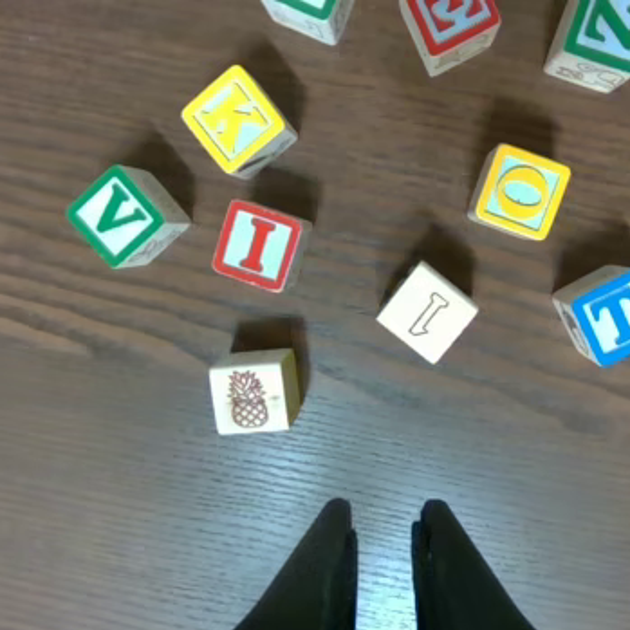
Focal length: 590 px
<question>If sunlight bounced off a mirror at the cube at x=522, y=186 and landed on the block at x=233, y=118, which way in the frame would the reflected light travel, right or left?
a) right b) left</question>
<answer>b</answer>
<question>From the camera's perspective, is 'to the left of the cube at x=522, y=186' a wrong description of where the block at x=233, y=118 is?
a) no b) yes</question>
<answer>a</answer>
